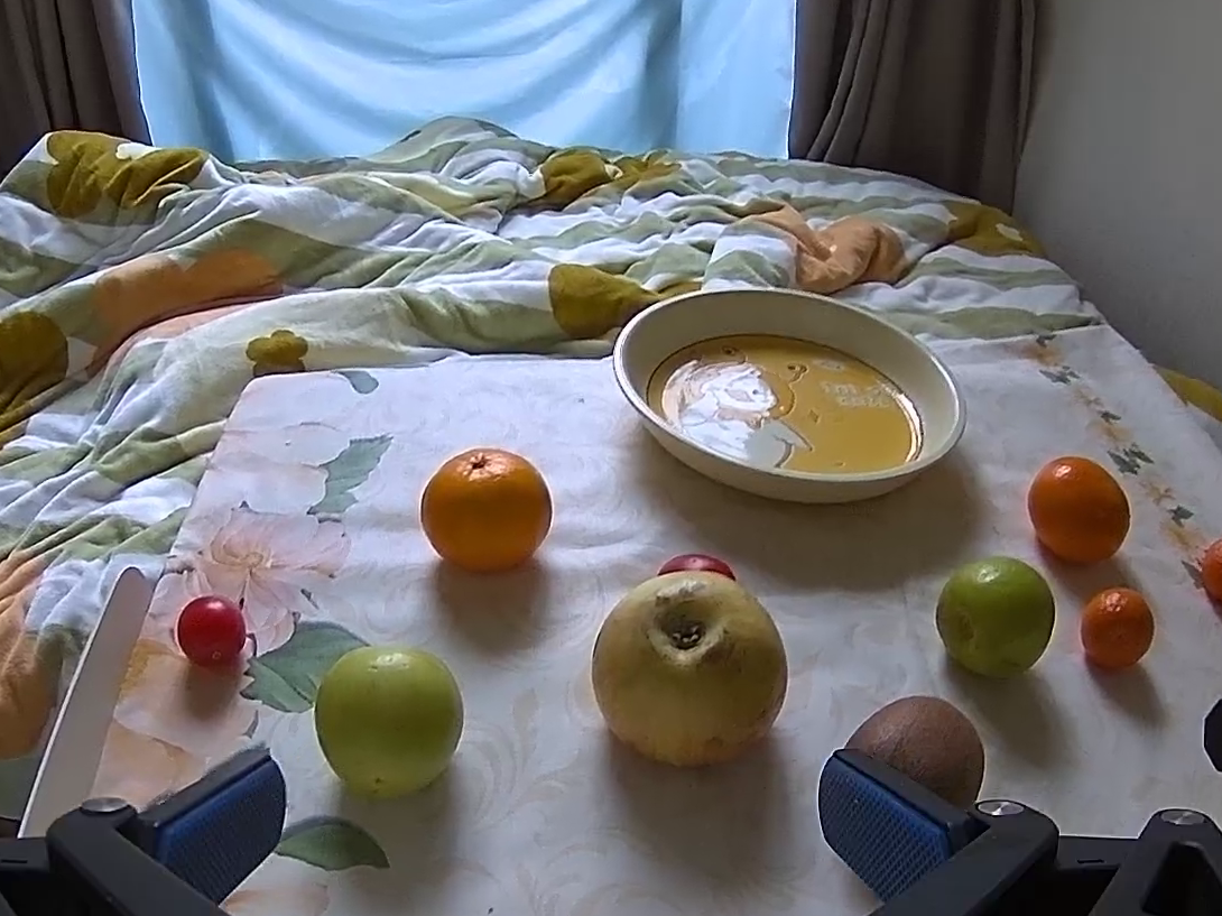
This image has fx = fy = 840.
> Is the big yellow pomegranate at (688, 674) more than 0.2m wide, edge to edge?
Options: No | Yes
No
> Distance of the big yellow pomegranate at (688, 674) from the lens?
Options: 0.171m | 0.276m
0.276m
